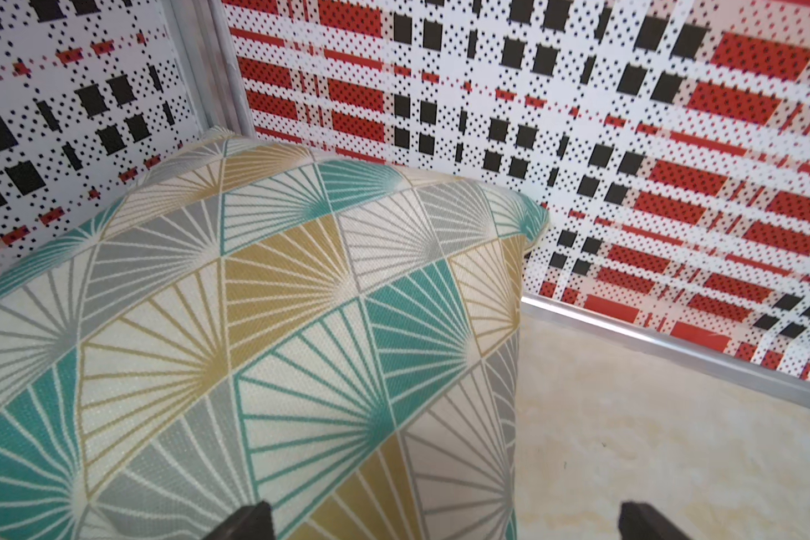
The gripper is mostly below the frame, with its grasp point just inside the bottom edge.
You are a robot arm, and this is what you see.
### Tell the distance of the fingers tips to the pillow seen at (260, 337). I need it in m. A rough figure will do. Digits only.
0.14

